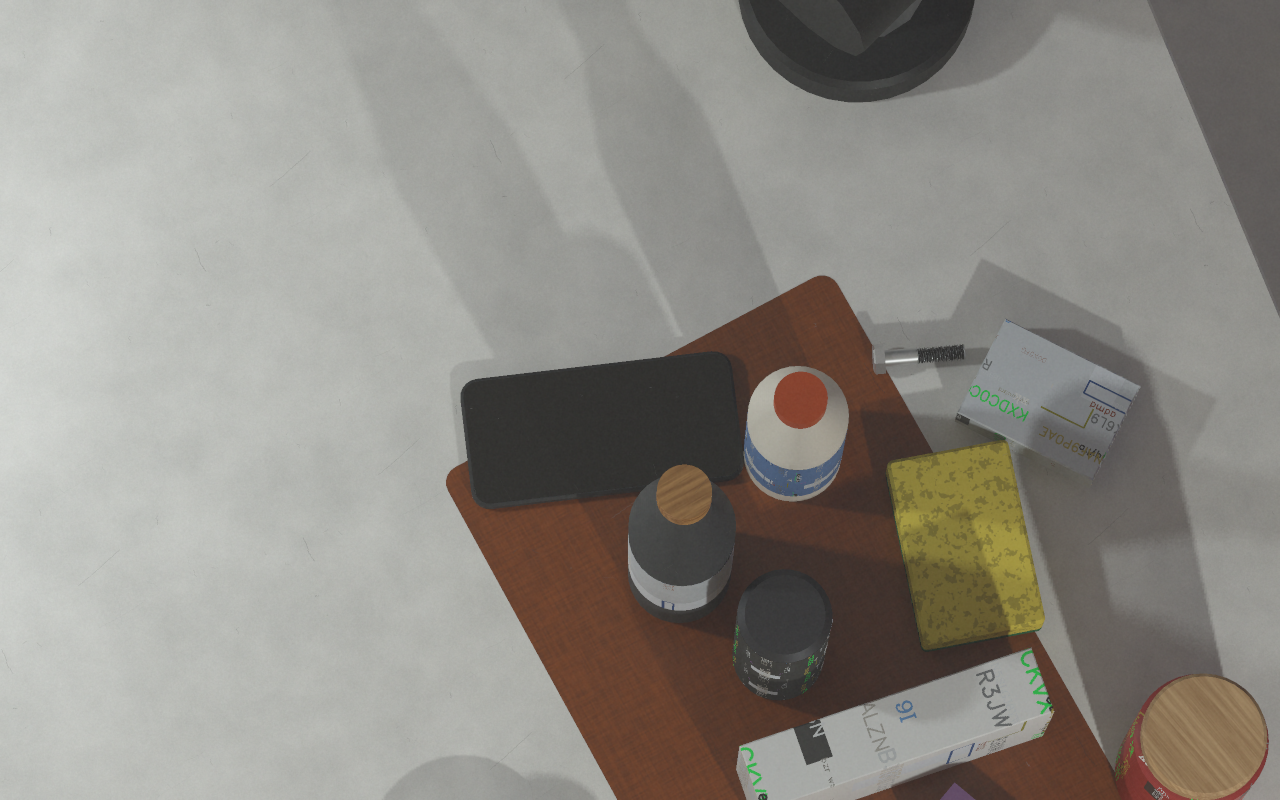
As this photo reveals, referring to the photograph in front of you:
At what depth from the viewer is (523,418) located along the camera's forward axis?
3211 millimetres

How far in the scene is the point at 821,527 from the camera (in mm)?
3207

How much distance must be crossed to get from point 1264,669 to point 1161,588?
0.076 meters

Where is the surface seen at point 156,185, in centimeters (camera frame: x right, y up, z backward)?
(-28.6, 12.7, -325.0)

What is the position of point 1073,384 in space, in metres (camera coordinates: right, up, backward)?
(0.252, 0.009, -3.200)

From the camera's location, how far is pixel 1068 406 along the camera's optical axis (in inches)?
125.86

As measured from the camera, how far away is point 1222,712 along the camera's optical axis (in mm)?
3038

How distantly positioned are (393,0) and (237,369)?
0.242 m

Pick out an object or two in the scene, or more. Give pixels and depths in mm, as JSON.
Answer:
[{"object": "jar", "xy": [1193, 742], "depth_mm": 3035}, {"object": "sponge", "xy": [964, 545], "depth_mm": 3177}]

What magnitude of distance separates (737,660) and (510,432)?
0.643 feet

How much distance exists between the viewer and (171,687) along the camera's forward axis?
3.184 m

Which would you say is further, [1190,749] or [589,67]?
[589,67]

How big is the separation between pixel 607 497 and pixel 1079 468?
275 mm

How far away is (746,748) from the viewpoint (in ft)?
10.136

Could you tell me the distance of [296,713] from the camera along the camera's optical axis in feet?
10.437

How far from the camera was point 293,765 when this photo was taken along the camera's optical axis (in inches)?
124.98
